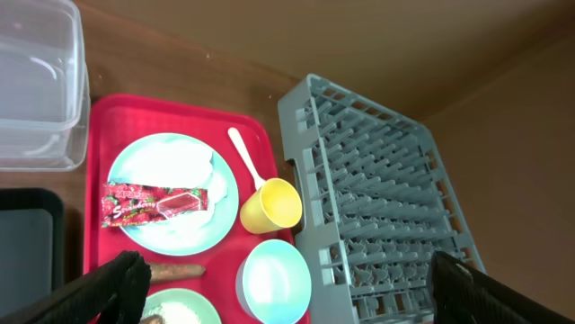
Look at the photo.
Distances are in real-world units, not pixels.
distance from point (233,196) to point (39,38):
34.1 cm
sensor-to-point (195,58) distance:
57.6 cm
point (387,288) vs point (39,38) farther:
Point (387,288)
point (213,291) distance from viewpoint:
40.3 cm
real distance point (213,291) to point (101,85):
34.8 cm
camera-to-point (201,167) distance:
45.3 cm
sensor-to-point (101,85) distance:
43.9 cm
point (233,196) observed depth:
47.4 cm
